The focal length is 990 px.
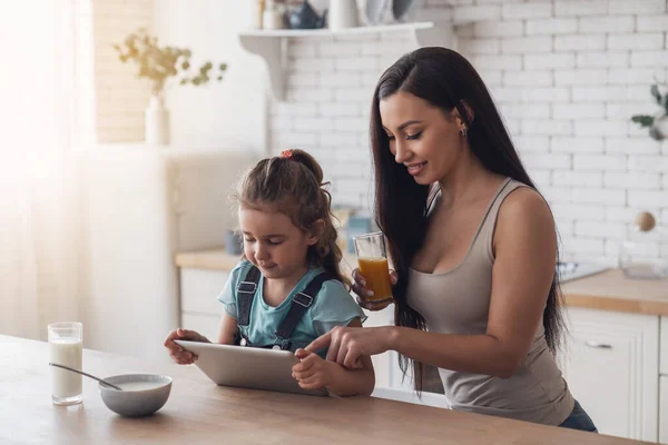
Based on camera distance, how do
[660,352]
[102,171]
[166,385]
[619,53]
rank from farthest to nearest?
[102,171], [619,53], [660,352], [166,385]

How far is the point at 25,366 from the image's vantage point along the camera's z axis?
248 centimetres

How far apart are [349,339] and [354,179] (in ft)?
8.40

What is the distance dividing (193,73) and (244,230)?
2.84m

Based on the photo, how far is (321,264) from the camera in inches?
95.0

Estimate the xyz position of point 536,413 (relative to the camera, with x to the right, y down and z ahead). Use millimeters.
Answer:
(474, 447, 2311)

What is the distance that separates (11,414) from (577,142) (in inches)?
104

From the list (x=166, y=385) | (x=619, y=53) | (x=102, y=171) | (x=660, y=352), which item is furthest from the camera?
(x=102, y=171)

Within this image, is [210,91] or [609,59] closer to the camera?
[609,59]

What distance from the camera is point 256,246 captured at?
2.29 metres

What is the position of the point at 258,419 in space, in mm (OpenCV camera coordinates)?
(-153, 403, 2012)

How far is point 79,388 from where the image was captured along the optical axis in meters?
2.17

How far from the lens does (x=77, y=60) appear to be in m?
4.64

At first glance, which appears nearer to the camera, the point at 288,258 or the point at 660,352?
the point at 288,258

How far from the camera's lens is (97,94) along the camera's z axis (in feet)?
15.7

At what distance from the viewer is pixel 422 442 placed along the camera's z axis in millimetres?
1844

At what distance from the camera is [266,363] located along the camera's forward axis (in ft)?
6.93

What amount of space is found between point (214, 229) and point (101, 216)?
52 cm

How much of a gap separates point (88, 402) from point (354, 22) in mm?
2489

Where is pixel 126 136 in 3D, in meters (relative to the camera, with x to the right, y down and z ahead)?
(-1.05, -0.43, 4.97)

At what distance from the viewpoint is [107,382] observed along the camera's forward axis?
2.12 m

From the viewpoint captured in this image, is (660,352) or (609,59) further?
(609,59)

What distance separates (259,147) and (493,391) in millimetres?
2738
